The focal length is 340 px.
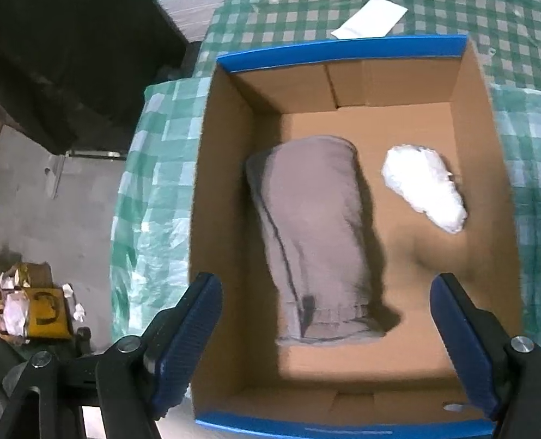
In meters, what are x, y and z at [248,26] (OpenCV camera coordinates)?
(-0.080, -0.548, 0.847)

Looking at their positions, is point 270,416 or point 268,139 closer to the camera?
point 270,416

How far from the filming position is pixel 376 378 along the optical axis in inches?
11.05

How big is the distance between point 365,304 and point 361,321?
19 millimetres

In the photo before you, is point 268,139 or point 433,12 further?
point 433,12

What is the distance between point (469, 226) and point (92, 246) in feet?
4.792

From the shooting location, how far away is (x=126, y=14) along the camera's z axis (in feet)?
2.697

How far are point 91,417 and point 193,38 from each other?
1.315 metres

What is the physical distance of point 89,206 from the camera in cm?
138.8

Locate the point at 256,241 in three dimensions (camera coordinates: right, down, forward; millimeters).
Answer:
(-15, 23, 343)

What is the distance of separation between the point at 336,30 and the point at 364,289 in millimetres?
752

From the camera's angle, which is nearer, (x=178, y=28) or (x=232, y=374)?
(x=232, y=374)

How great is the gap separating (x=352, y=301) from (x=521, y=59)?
796mm

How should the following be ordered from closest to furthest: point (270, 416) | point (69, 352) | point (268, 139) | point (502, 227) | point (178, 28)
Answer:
1. point (502, 227)
2. point (270, 416)
3. point (268, 139)
4. point (178, 28)
5. point (69, 352)

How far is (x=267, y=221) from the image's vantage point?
1.020ft

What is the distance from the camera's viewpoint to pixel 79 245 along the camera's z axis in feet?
4.494

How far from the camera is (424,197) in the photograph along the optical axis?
26.8cm

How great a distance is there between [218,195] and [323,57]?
14.9 cm

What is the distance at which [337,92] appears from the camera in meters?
0.315

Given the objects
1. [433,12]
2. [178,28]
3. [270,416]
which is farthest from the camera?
[178,28]

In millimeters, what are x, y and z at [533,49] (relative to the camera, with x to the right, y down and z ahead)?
(669, -433, 578)

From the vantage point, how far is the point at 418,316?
0.280 meters

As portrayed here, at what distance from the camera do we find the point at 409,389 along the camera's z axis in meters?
0.267
